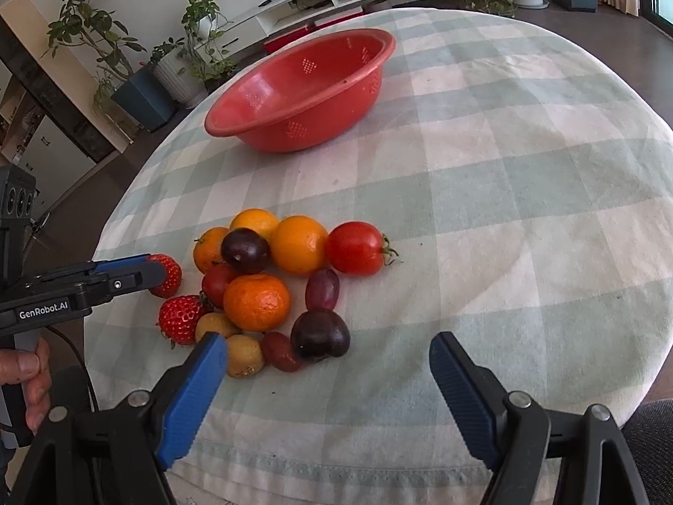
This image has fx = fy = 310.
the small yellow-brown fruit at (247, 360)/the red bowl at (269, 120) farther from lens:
the red bowl
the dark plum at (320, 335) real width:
0.029m
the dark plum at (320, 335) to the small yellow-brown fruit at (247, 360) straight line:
0.047m
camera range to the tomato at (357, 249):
0.165m
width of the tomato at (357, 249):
0.032m
